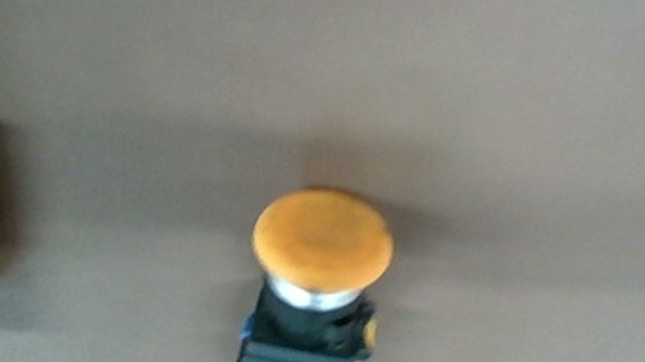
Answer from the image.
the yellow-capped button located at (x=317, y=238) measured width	3.9 cm
